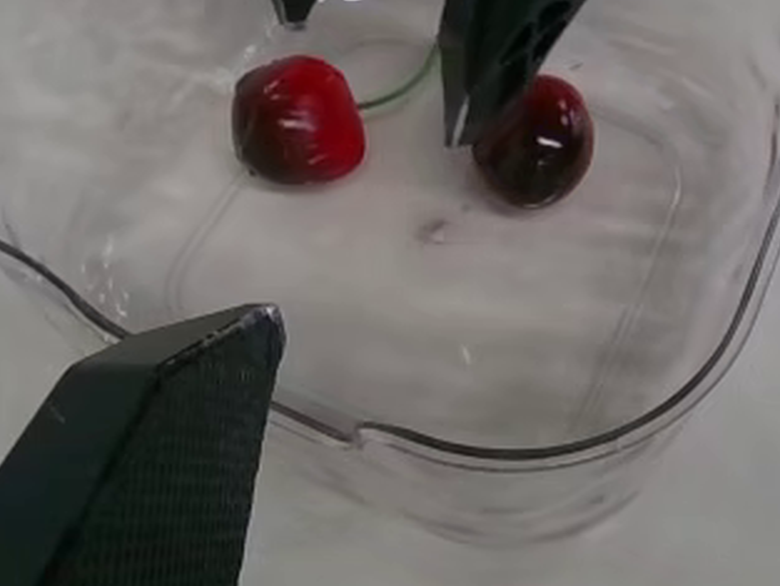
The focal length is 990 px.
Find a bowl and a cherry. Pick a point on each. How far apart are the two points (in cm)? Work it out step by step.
Bowl: pixel (492, 370), depth ≈ 23.2 cm
Cherry: pixel (292, 113), depth ≈ 23.4 cm
Gap in the image plane ≈ 7.7 cm
Depth gap = 23.4 − 23.2 = 0.2 cm
Distance = √(gap in the image plane² + depth gap²) = √(7.7² + 0.2²) = 7.7 cm
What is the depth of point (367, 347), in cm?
23.2
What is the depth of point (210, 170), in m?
0.251
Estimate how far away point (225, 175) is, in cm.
25.2
